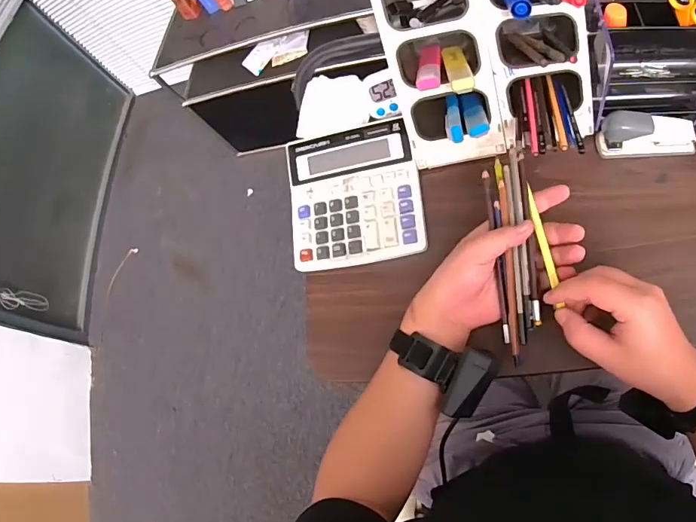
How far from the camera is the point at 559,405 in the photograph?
0.546 m

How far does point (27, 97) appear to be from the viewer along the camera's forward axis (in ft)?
5.058

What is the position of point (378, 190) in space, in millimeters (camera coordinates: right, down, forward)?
(35, -80, 531)

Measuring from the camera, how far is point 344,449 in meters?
0.413

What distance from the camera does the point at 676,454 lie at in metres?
0.472

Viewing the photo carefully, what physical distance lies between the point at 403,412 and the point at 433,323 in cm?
9.1

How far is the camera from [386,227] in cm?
51.8

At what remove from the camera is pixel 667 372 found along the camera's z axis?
1.003ft

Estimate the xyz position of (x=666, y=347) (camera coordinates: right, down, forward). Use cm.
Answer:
(25.1, 7.7, 30.6)

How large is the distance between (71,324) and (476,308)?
5.741 feet

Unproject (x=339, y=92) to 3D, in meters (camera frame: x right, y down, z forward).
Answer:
(-0.015, -0.223, 0.596)

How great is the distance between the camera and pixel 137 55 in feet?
5.486

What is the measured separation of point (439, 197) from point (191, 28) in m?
1.043

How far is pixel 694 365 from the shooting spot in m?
0.304

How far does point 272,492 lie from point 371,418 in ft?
3.274

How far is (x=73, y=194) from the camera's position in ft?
5.592
